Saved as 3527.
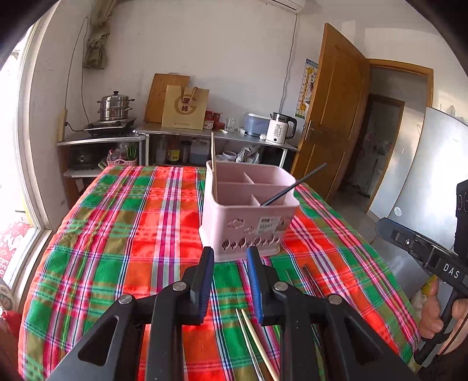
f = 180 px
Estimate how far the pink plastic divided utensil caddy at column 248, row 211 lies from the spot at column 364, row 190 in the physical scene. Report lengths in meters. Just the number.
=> 4.096
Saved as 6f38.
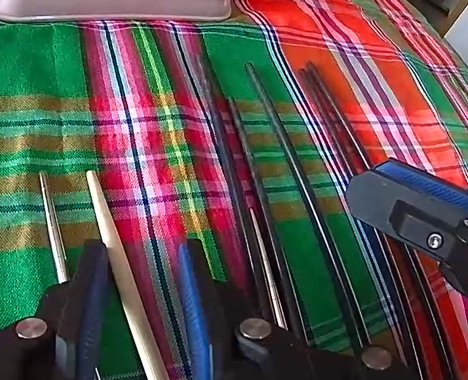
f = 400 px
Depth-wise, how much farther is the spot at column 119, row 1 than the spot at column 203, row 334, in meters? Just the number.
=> 0.100
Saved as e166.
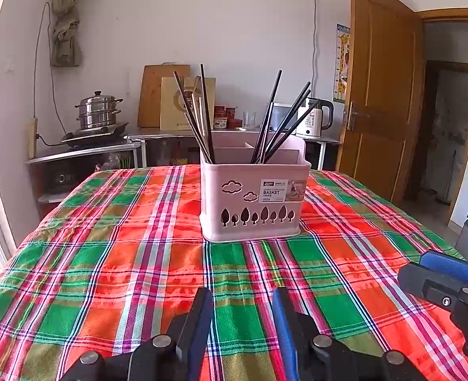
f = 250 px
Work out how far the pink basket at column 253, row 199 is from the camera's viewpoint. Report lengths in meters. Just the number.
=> 0.324
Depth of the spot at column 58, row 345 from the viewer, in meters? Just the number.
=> 0.147
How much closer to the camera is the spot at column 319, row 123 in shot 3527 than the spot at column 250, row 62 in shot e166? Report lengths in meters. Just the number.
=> 0.311
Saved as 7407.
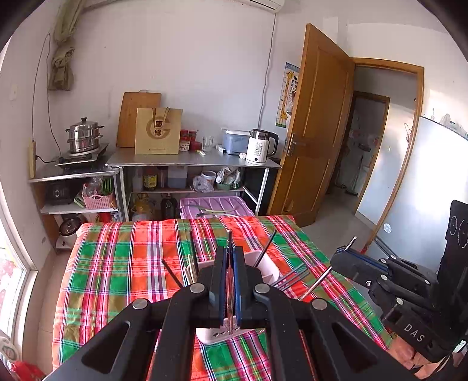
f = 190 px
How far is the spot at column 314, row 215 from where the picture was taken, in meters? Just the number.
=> 2.014
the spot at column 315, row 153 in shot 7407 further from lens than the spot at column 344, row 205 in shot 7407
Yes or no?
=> No.
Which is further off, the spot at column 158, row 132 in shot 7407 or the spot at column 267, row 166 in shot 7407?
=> spot at column 267, row 166 in shot 7407
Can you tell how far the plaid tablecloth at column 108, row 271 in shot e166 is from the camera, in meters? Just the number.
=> 0.251
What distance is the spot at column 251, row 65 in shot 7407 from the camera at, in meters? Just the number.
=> 1.348
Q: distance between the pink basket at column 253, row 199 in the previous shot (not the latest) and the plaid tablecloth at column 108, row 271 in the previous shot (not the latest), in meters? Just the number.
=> 0.206
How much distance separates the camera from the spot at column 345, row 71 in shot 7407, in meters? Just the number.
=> 1.248
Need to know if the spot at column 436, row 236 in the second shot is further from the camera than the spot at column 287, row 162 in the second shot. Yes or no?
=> No.
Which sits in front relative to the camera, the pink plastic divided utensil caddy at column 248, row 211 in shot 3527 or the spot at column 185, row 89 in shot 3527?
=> pink plastic divided utensil caddy at column 248, row 211 in shot 3527
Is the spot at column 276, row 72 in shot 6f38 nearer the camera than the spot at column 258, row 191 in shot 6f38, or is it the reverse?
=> spot at column 258, row 191 in shot 6f38
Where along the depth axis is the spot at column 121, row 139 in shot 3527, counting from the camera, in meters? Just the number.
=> 0.913
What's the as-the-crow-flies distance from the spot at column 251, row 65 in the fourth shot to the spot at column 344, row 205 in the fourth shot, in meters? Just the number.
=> 2.704
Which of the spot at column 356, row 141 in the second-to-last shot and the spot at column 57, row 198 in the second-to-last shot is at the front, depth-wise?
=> spot at column 57, row 198 in the second-to-last shot
